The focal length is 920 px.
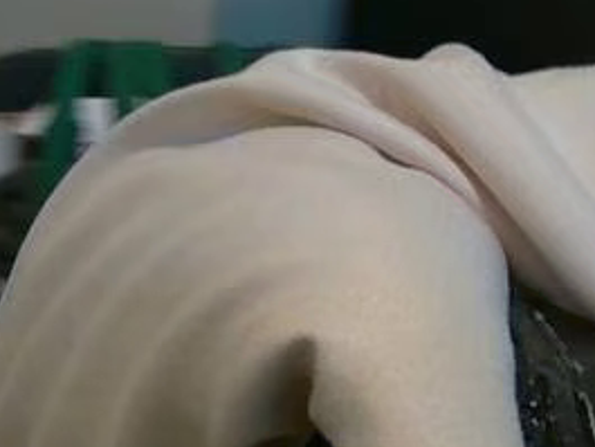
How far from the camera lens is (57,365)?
0.102 meters

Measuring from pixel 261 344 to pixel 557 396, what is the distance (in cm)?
2.3

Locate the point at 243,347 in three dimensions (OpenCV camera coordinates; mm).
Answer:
(-4, 10, 72)

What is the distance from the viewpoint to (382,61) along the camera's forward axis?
110 millimetres

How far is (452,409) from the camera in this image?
0.199 ft

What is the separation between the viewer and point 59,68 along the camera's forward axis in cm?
53.1

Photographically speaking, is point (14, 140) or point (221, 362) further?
point (14, 140)

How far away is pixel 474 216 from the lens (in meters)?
0.086

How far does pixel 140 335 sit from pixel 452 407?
3.7 centimetres

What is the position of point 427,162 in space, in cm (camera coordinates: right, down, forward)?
(1.4, -0.6, 9.4)

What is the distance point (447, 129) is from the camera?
0.097 m

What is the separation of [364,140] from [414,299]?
37 millimetres

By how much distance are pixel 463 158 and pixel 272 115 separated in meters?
0.027

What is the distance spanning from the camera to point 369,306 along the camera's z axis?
6.6 cm

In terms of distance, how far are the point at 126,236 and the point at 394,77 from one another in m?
0.036

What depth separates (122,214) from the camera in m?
0.104

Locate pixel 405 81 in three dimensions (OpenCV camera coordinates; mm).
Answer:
(13, -16, 105)

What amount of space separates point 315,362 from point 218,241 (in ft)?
0.071

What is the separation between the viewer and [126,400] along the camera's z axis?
8.8cm

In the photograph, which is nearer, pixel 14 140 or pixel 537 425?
pixel 537 425
